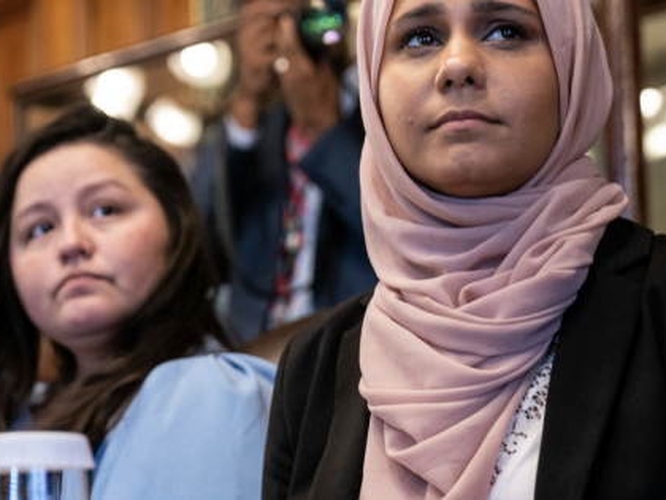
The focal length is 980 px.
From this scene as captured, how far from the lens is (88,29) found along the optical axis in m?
2.46

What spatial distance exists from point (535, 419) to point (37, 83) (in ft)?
6.13

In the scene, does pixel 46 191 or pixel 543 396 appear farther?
pixel 46 191

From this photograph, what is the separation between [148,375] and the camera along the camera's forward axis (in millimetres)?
1295

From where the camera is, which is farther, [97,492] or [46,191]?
[46,191]

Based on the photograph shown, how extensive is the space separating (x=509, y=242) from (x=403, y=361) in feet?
0.46

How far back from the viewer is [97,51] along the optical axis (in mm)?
2421

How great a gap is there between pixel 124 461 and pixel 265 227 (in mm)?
742

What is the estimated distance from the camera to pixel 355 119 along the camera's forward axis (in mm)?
1633

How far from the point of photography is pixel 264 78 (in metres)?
1.86

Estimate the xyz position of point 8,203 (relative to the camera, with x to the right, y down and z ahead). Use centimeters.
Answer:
(-50, -7, 149)

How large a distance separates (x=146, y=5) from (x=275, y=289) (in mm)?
923

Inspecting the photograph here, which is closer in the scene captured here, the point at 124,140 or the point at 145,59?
the point at 124,140

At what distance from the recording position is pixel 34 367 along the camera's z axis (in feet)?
5.06

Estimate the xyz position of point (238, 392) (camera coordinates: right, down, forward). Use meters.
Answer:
(-0.12, 0.18, 1.21)

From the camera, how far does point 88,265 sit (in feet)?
4.40

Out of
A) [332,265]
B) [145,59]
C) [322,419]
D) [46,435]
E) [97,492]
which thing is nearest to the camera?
[46,435]

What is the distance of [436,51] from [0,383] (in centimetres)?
95

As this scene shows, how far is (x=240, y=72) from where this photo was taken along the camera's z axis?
192 cm

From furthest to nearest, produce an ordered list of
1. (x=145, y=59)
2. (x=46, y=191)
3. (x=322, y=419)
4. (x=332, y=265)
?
1. (x=145, y=59)
2. (x=332, y=265)
3. (x=46, y=191)
4. (x=322, y=419)

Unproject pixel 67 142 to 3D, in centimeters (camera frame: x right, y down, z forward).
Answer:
(-41, -16, 149)

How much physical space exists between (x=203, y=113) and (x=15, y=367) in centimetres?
71

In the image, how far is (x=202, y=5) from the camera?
7.22 ft
